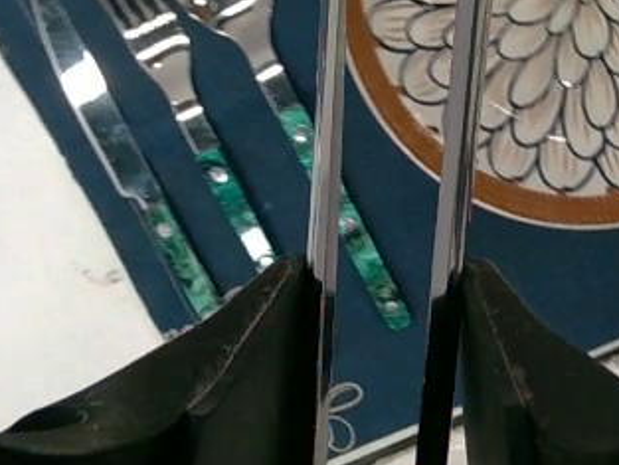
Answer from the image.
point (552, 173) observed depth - 320 mm
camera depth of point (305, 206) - 357 mm
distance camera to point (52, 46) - 348 mm
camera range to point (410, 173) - 346 mm
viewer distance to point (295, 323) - 134 mm
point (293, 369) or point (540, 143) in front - Point (293, 369)
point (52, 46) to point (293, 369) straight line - 262 mm
